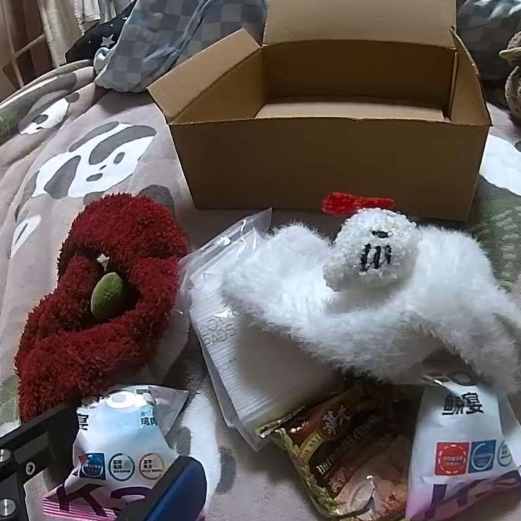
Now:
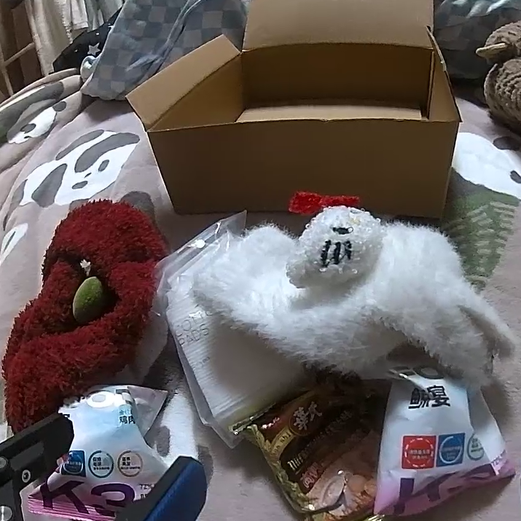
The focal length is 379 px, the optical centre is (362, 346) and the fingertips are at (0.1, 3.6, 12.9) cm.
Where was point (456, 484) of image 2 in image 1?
[483, 490]
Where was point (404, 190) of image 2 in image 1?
[430, 192]
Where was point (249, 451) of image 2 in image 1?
[274, 454]
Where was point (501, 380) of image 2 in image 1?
out of view
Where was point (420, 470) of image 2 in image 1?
[453, 477]
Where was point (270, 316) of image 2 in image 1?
[304, 319]
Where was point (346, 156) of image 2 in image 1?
[375, 157]
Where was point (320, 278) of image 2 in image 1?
[358, 282]
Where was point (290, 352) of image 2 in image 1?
[326, 357]
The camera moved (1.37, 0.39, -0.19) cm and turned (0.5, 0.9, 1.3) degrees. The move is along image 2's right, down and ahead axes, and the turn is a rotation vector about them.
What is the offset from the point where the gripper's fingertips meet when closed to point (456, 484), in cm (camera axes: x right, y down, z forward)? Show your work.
Same point in image 1: (483, 490)
Lens distortion: too large to triangulate
Depth ~ 18.4 cm
Right of the camera ~ 4.9 cm
Down from the camera ~ 7.2 cm
Offset = (right, down, depth) - fingertips = (4.9, 7.2, 18.4) - (0.1, 3.6, 12.9) = (4.8, 3.6, 5.5) cm
Between the fingers? no
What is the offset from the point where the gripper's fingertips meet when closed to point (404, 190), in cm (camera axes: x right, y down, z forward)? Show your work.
Same point in image 1: (430, 192)
Lens distortion: too large to triangulate
Depth ~ 27.3 cm
Right of the camera ~ 3.2 cm
Down from the camera ~ -12.0 cm
Offset = (right, down, depth) - fingertips = (3.2, -12.0, 27.3) - (0.1, 3.6, 12.9) = (3.1, -15.6, 14.4) cm
Between the fingers? no
